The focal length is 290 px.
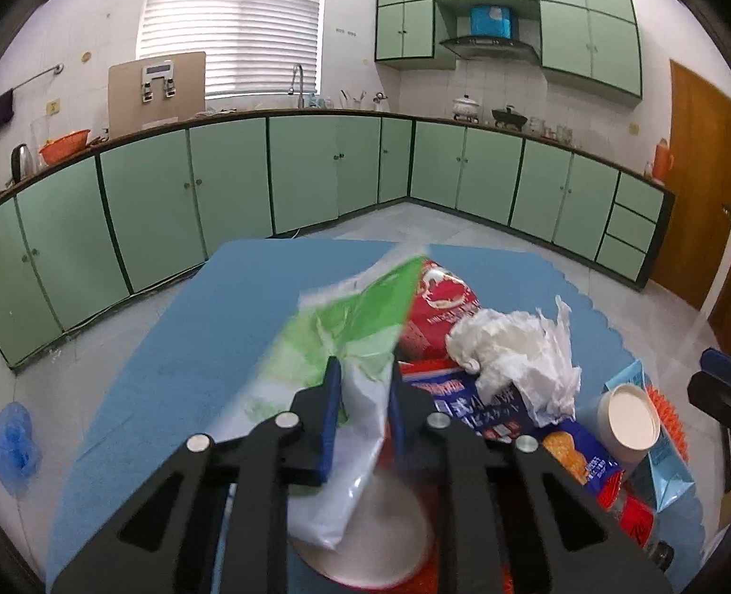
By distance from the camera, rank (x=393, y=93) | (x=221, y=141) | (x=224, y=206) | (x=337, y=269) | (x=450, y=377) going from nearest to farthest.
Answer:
(x=450, y=377)
(x=337, y=269)
(x=221, y=141)
(x=224, y=206)
(x=393, y=93)

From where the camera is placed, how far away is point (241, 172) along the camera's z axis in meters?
1.272

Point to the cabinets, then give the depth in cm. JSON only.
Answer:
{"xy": [229, 175], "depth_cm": 123.1}

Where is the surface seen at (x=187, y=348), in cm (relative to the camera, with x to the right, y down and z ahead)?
(-17.6, 5.1, 24.7)

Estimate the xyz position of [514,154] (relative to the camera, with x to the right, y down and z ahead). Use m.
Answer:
(1.060, -1.013, 1.698)

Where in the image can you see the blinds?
(231,38)

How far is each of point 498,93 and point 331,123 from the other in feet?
5.423

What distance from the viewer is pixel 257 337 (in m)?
0.267

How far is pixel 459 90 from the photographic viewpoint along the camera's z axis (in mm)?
2145

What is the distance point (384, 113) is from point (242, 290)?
2.028 metres

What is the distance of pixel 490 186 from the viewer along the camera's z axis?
1932mm

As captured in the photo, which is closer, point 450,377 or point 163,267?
point 450,377

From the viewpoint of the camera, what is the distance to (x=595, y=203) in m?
1.431

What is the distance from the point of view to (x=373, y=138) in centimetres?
184.0

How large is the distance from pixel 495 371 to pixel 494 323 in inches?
1.39

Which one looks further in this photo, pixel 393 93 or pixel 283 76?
pixel 393 93

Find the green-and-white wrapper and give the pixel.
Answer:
(342, 326)

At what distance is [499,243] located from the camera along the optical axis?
72.06 inches

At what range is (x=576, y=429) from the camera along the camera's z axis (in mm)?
116

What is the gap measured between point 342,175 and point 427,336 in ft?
5.790
